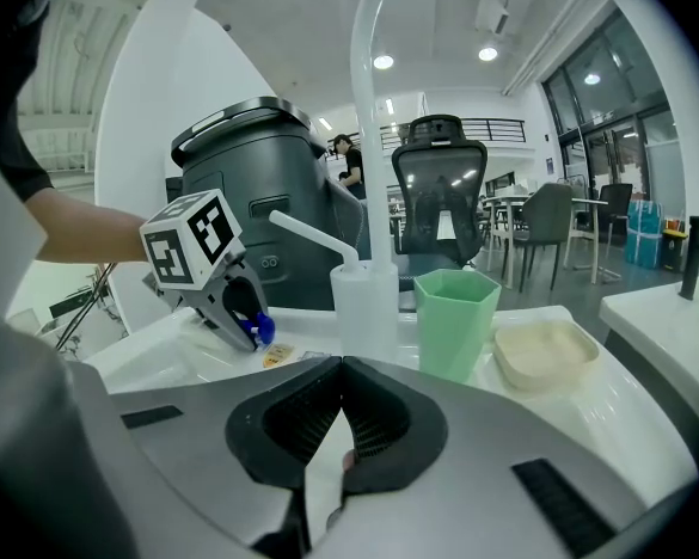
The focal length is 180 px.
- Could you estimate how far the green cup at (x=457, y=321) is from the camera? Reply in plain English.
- Looks like 11.7 cm.
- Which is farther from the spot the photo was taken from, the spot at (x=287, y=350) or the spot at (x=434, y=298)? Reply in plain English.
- Looks like the spot at (x=287, y=350).
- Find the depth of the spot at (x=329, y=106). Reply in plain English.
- Estimated at 432.2 cm.
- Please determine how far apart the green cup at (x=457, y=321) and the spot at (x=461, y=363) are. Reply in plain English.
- Looks like 4.4 cm.
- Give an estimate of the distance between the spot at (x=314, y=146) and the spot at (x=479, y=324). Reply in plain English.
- They're about 64.1 cm apart.
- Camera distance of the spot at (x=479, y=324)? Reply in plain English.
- Somewhere near 11.3 cm.
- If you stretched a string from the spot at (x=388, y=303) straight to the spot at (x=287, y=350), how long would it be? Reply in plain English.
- The distance is about 16.3 cm.
